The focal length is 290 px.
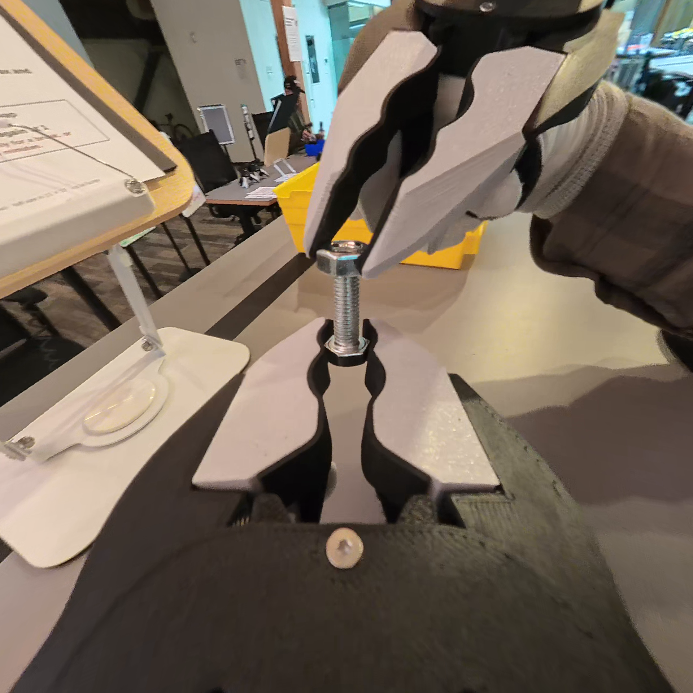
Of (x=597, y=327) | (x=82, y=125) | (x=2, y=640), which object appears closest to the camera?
(x=2, y=640)

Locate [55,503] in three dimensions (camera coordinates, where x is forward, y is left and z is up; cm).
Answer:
(22.6, 22.6, -12.2)

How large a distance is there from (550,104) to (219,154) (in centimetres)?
345.4

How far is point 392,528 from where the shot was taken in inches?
2.03

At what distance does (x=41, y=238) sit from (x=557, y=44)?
0.874 ft

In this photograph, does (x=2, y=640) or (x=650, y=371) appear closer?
(x=2, y=640)

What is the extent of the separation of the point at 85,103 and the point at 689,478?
1.696 feet

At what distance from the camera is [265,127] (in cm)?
340.1

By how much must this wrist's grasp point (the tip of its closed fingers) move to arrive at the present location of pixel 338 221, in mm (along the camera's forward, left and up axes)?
(-42, 3, 33)

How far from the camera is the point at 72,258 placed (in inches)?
7.64

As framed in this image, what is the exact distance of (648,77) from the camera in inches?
144.84

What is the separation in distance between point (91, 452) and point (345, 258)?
0.305m

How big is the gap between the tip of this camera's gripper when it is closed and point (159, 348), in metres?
0.283

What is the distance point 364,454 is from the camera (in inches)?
3.01

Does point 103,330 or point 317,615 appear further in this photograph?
point 103,330

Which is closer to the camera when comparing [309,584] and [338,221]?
[309,584]

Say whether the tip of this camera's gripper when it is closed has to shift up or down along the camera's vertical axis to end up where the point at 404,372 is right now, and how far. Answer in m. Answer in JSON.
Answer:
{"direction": "down", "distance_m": 0.019}

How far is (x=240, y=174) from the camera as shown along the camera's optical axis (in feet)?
7.978

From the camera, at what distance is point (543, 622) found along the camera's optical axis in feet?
0.135

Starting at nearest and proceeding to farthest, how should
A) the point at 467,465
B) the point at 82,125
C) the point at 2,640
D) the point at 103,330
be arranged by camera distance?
the point at 467,465
the point at 2,640
the point at 82,125
the point at 103,330

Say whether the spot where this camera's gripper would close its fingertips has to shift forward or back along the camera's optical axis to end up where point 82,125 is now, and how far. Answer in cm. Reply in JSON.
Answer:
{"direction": "forward", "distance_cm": 8.0}

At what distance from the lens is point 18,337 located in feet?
4.803

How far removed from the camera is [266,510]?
57mm

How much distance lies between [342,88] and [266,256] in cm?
42.8

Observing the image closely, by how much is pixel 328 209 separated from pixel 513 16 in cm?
9.9

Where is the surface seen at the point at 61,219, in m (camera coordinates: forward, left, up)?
(0.176, 0.172, 0.077)

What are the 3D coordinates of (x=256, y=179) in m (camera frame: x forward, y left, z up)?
(2.483, 0.766, 1.425)
